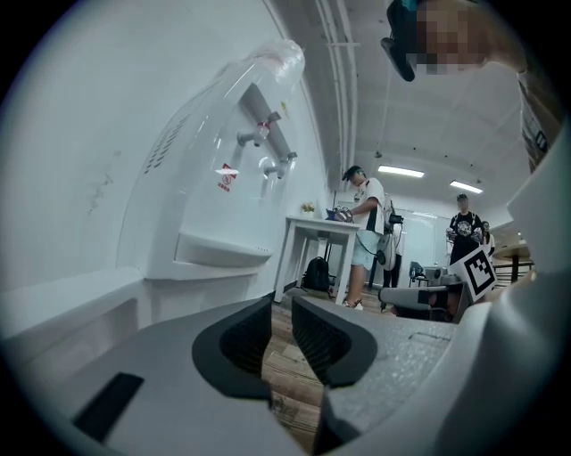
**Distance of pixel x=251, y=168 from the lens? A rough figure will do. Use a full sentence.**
From where the picture was taken, pixel x=251, y=168 is about 0.27 m away.

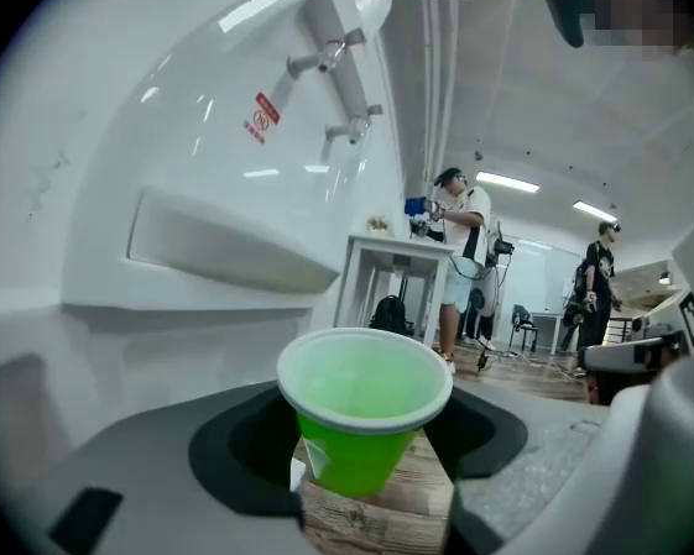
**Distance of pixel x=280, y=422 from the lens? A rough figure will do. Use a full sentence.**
From where the picture was taken, pixel x=280, y=422 is about 0.07 m away.

